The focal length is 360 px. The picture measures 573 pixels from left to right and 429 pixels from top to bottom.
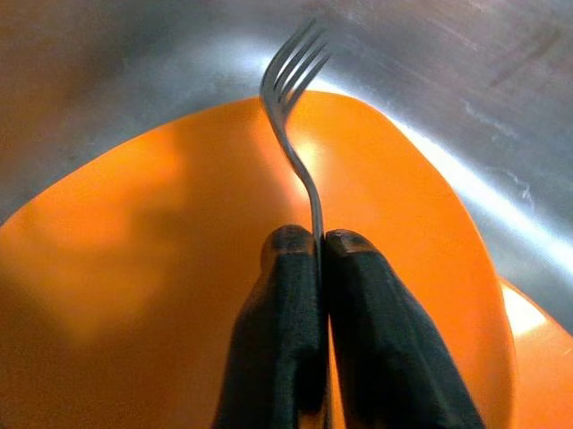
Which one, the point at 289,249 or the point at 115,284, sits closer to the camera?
the point at 289,249

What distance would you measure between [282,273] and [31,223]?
0.10 metres

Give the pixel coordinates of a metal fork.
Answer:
(291, 89)

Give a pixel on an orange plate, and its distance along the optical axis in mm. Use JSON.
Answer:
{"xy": [135, 269], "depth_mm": 121}

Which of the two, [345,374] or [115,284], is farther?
[115,284]

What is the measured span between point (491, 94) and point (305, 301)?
0.681 ft

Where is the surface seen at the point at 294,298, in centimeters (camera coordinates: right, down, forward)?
(0.1, 1.5, 6.5)

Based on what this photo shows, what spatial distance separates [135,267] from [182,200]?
3.0 cm

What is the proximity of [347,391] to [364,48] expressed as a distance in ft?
0.61

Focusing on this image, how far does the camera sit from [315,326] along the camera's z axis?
0.06m

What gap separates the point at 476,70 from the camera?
0.679 ft

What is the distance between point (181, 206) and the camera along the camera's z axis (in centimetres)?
13.6

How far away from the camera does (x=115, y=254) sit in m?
0.12

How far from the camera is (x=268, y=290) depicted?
67 mm

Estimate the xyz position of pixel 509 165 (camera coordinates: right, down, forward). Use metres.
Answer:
(0.137, -0.029, 0.220)

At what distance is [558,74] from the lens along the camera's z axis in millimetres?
196

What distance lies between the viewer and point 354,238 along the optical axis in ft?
0.28

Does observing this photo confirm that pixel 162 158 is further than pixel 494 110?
No

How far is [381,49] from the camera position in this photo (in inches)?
8.02
